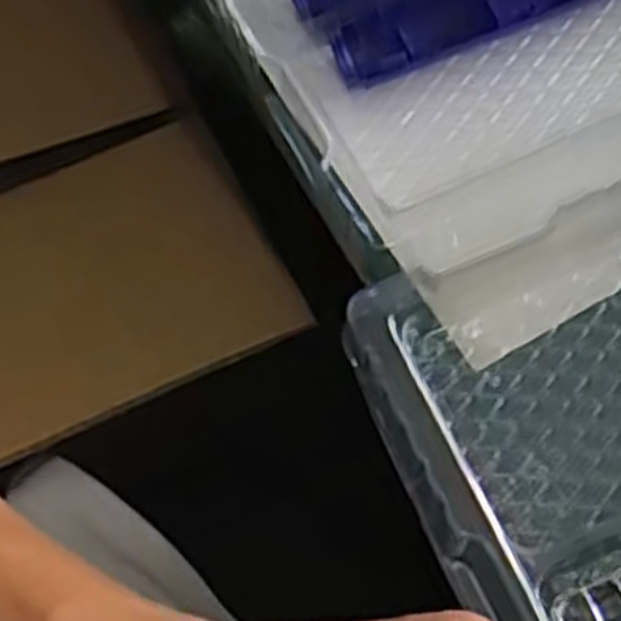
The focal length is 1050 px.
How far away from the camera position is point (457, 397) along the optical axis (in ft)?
1.303

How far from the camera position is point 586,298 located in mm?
415

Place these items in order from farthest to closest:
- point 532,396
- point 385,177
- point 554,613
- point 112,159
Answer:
point 112,159 > point 385,177 > point 532,396 > point 554,613

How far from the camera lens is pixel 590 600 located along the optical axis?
35.9 cm

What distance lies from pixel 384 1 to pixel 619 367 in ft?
0.638

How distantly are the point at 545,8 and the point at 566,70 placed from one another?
3.1cm

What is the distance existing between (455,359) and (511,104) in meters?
0.128

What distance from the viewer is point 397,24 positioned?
18.62 inches

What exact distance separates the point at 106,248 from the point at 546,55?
36.0 centimetres

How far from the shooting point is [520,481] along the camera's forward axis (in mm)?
380

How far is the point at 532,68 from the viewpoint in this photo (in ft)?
1.539

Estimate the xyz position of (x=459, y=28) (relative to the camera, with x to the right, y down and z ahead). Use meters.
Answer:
(0.067, -0.126, 0.475)

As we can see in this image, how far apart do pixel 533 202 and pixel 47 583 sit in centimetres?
24.5

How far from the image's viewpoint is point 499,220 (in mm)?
429

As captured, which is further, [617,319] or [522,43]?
[522,43]

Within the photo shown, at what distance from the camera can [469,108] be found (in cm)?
46.2

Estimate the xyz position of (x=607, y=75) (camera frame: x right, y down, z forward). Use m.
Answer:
(0.133, -0.105, 0.467)

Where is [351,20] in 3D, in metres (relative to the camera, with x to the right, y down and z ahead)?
(0.019, -0.127, 0.470)

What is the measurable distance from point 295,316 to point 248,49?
0.312 m

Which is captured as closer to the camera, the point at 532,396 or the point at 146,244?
the point at 532,396

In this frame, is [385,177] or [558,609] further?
[385,177]

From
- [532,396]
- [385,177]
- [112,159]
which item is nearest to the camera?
[532,396]

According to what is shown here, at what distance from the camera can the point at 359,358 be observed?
1.293 ft
